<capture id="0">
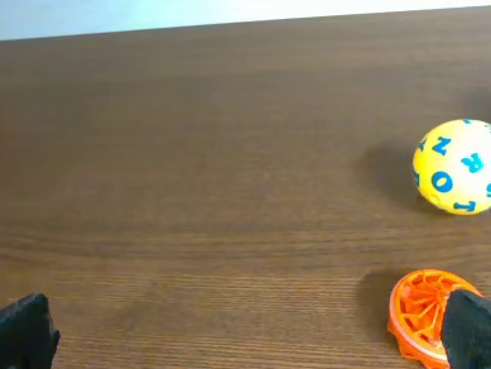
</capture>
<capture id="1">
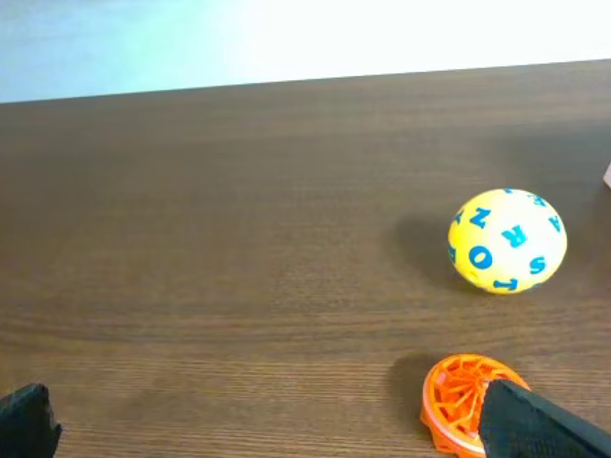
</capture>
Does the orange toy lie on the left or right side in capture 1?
Right.

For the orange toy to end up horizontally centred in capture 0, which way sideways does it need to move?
Left.

